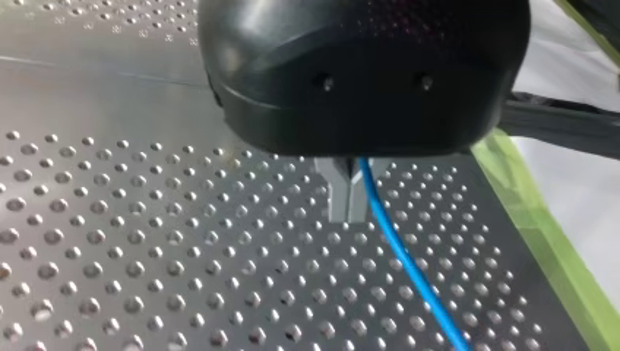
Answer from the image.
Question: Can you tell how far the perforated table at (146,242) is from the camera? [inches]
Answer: 9.7

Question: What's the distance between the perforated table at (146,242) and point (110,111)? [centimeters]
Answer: 10.5

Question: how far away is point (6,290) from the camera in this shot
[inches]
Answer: 8.2

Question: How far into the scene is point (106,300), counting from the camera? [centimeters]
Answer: 22.1

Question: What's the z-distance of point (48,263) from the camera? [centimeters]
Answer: 22.3

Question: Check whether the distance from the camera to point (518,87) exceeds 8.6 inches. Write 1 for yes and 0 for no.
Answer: 1

